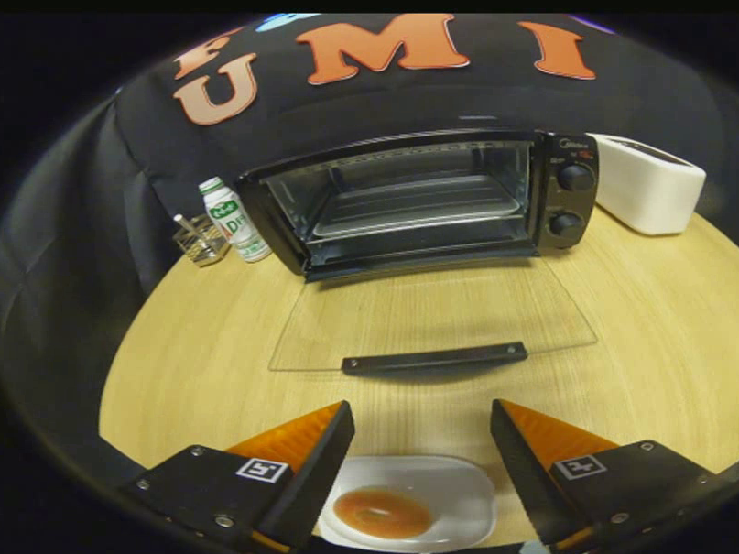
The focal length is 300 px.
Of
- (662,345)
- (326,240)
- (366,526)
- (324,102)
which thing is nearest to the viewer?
(366,526)

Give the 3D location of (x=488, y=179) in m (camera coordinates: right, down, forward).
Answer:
(0.165, -0.168, 0.391)

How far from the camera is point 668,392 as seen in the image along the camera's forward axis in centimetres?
14.9

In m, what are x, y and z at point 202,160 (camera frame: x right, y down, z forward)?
(-0.502, -0.397, 0.714)

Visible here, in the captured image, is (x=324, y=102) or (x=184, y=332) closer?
(x=184, y=332)

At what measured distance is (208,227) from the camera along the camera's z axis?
1.709 ft

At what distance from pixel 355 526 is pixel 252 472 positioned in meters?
0.130

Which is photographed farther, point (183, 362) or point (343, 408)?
point (183, 362)

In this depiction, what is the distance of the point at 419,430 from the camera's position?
0.726 feet

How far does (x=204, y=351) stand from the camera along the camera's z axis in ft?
1.214

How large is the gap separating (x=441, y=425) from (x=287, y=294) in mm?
278

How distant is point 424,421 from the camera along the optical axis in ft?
0.741

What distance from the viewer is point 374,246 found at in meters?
0.359

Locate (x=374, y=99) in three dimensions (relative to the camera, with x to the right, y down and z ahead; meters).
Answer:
(-0.010, -0.475, 0.581)

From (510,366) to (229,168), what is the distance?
0.867m

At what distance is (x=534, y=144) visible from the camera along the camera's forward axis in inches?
8.60

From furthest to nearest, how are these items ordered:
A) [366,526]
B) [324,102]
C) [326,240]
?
[324,102], [326,240], [366,526]

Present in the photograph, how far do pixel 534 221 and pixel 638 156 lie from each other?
20.8cm

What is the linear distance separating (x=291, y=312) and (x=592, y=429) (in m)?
0.361

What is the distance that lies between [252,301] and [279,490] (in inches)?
15.03

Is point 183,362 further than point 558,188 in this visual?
Yes

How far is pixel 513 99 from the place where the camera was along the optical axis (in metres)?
0.509

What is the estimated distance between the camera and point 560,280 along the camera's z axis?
0.285 metres
